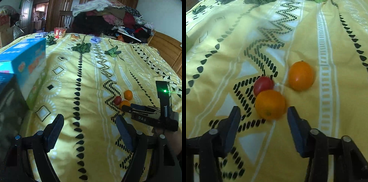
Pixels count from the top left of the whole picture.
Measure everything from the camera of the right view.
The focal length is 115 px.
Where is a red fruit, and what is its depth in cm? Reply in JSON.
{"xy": [263, 84], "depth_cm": 15.2}
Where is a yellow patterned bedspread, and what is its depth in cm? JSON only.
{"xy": [348, 57], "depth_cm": 15.8}
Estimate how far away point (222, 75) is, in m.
0.195
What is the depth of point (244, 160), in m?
0.107
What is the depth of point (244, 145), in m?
0.120
